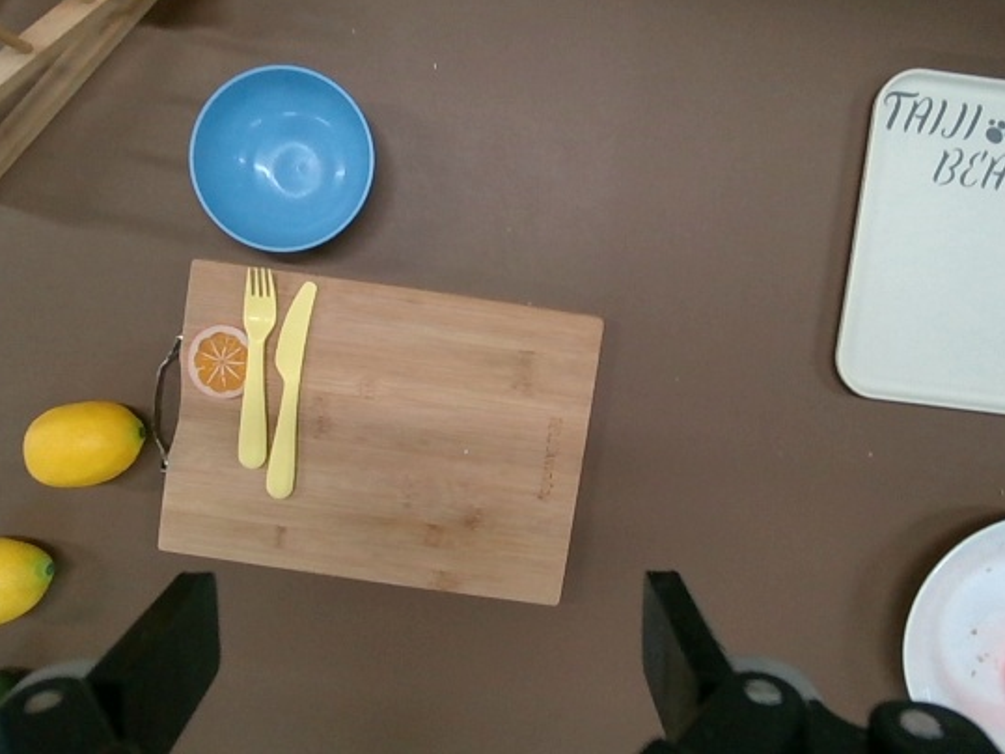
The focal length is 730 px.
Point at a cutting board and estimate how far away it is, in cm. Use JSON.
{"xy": [448, 404], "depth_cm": 57.6}
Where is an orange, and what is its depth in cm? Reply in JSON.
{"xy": [217, 363], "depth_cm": 57.1}
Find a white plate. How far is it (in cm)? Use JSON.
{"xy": [953, 320], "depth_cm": 58.9}
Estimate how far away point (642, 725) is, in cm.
60.6
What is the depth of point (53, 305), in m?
0.58
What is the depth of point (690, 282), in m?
0.59
